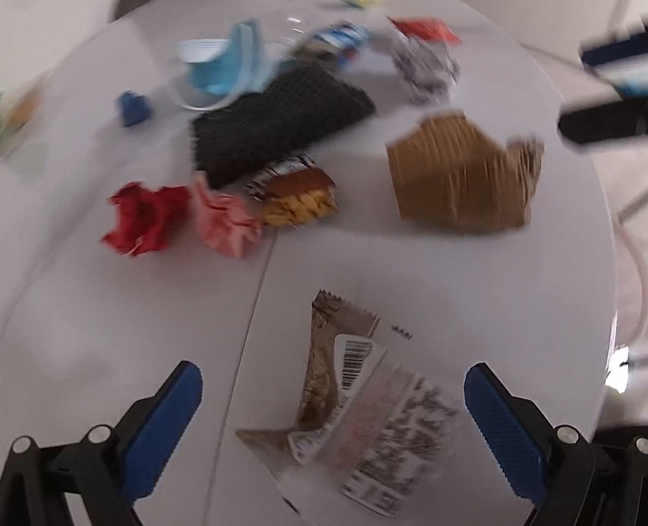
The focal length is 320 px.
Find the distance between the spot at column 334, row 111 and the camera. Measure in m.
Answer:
0.212 meters.
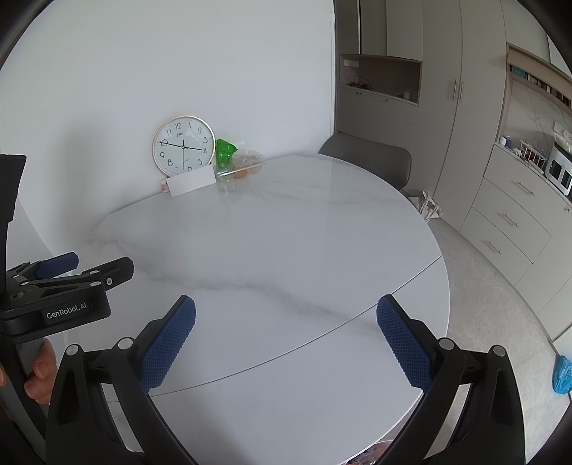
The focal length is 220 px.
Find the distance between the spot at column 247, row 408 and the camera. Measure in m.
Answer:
0.290 meters.
